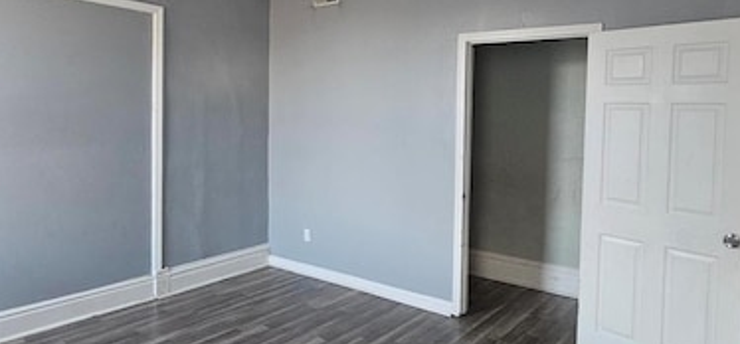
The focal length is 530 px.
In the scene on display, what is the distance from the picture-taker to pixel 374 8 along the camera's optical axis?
14.0 ft

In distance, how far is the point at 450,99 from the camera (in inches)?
156

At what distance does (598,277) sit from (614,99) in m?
1.08

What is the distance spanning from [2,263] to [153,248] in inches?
42.8

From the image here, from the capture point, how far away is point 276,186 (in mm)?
5097

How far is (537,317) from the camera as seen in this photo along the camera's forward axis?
13.7 feet

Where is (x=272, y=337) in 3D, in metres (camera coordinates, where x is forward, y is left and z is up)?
(3.61, 0.68, -1.11)

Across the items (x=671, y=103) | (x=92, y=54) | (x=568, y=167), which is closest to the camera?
(x=671, y=103)

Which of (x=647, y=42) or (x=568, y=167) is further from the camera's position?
(x=568, y=167)

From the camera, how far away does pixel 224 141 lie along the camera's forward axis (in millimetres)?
4664

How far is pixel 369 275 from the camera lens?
456cm

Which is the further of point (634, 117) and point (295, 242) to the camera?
point (295, 242)

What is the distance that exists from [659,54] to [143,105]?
3.50 meters

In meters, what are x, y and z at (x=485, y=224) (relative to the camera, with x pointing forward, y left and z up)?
(5.14, -1.06, -0.48)

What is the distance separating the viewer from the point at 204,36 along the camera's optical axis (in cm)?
438

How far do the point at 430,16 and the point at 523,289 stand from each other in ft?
8.23

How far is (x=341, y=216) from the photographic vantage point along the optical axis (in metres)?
4.68

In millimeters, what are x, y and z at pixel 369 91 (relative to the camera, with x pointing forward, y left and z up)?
(4379, 22, 677)

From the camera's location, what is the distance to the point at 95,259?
3776mm

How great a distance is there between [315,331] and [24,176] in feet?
7.31

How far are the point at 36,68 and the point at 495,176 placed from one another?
3.89 m

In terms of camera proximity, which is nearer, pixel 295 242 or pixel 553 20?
pixel 553 20

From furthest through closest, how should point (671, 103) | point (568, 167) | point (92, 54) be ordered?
point (568, 167), point (92, 54), point (671, 103)
